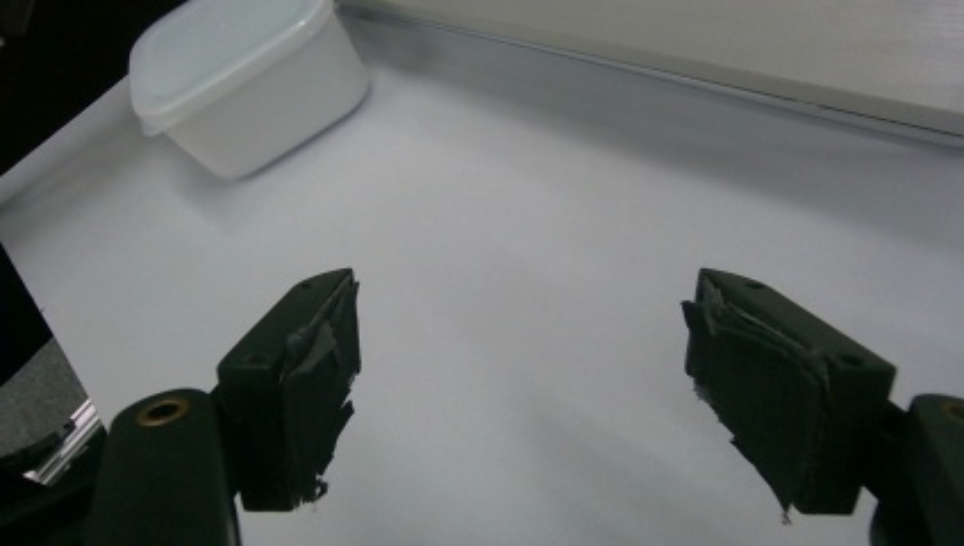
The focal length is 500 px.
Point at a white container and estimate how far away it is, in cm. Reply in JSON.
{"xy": [248, 73], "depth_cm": 26.9}
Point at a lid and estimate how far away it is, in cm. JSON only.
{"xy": [219, 39], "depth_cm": 28.1}
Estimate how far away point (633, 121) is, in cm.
23.7
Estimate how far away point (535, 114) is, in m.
0.260
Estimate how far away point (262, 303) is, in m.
0.251
